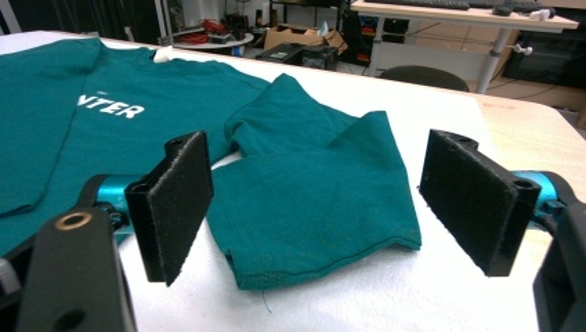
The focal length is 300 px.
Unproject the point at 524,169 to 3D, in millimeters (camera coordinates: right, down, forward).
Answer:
(211, 3, 270)

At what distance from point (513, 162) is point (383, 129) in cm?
14.2

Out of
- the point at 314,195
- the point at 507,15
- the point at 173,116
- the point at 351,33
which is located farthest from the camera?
the point at 351,33

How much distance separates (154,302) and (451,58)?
1.692 m

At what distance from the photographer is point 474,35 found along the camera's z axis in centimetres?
160.6

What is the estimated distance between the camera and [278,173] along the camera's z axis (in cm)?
21.9

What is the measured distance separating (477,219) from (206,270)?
0.406ft

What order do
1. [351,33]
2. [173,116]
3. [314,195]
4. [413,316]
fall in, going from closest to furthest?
[413,316]
[314,195]
[173,116]
[351,33]

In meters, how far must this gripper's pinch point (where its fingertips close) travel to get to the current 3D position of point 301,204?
0.084

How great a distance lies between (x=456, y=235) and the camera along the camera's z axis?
94 millimetres

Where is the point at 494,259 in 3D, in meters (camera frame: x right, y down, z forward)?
(0.054, 0.025, 0.080)

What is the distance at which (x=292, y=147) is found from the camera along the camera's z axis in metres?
0.255

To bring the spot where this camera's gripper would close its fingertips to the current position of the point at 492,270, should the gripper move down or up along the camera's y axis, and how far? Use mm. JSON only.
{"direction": "down", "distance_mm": 20}

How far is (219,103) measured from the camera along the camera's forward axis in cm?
32.5

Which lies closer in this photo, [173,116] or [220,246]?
[220,246]

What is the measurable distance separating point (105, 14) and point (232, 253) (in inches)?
79.85

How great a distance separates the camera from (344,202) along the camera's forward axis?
0.193 metres

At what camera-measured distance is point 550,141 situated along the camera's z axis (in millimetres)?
314

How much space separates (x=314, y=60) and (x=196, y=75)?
1381 mm

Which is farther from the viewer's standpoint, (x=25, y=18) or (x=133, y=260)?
(x=25, y=18)

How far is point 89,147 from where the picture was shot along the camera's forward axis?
0.778 ft

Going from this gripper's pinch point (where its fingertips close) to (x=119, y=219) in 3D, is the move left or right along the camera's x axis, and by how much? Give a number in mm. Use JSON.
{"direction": "left", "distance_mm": 53}

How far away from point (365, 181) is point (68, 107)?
0.280m

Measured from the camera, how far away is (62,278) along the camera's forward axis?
49 mm

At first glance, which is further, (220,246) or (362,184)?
(362,184)

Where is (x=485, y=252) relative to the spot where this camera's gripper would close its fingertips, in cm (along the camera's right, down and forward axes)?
(4.5, 1.6, -3.0)

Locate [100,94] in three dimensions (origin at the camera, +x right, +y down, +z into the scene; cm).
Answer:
(-20.5, -7.7, 31.8)
